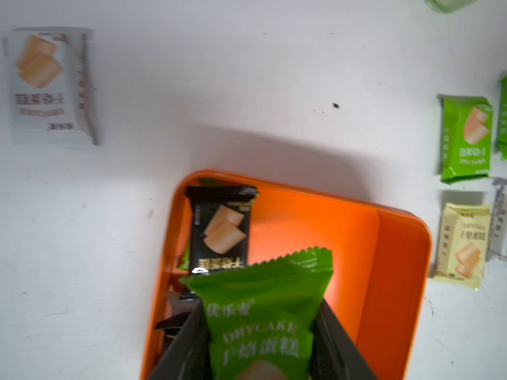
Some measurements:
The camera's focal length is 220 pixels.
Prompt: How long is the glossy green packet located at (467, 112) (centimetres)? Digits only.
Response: 7.5

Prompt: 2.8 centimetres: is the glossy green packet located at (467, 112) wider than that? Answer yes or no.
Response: yes

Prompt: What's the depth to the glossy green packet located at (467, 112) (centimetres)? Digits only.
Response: 20.4

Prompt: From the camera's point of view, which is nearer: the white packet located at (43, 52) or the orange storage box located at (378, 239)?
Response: white packet

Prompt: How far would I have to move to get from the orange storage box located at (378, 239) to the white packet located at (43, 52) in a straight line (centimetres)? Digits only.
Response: 30.6

